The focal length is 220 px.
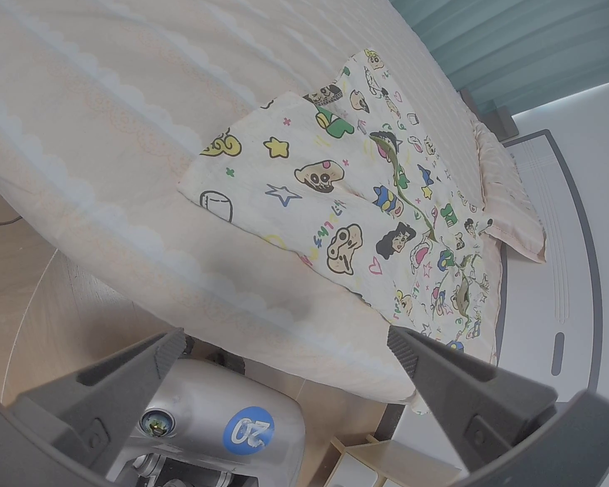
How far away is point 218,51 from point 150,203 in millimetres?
164

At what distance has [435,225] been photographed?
0.345 metres

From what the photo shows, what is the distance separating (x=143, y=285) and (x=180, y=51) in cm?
20.1

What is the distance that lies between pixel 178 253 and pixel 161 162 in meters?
0.065

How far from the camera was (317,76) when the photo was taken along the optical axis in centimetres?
22.3

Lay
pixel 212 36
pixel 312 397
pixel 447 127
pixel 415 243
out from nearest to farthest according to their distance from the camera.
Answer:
pixel 212 36 < pixel 415 243 < pixel 447 127 < pixel 312 397

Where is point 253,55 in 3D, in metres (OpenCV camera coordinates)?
(-0.050, -0.195, 0.172)

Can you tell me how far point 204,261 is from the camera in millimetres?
138

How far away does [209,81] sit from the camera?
14.5 cm

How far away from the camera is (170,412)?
8.96 inches

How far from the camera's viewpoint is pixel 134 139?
111 mm

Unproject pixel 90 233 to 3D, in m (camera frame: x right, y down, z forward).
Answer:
(-0.139, -0.004, 0.101)

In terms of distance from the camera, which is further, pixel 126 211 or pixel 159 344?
pixel 126 211

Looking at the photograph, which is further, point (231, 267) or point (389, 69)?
point (389, 69)

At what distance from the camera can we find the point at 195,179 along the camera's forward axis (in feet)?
0.444

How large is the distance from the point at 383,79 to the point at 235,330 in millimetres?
452

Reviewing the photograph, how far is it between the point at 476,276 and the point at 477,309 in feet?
0.275

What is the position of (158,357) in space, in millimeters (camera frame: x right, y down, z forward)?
(-54, 44, 66)

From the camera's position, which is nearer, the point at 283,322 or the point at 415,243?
the point at 283,322

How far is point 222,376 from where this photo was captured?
0.311 meters

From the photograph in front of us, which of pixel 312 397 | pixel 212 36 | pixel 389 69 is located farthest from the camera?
pixel 312 397

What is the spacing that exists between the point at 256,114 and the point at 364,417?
1140mm

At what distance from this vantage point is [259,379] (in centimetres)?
57.6
